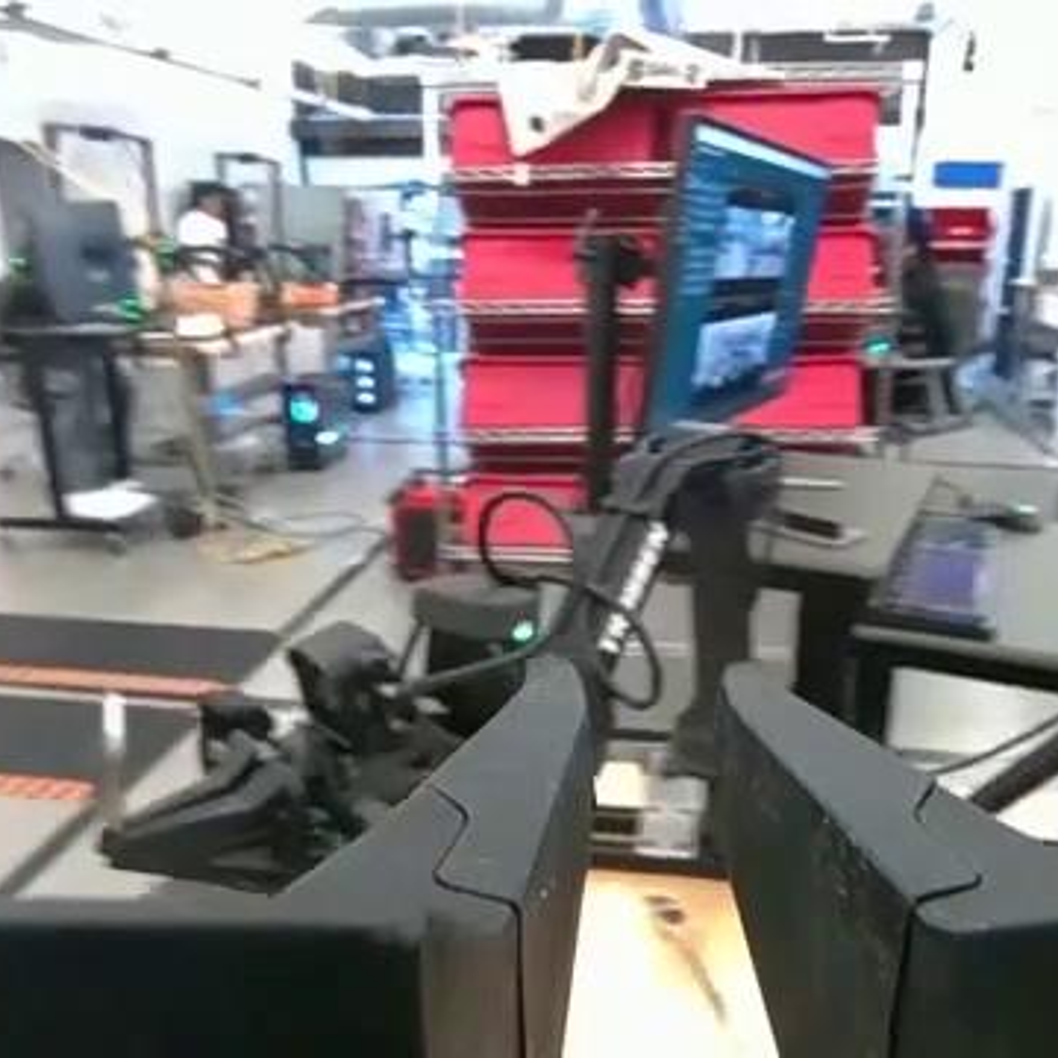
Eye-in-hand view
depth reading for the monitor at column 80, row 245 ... 3.8 m
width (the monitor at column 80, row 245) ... 0.4 m
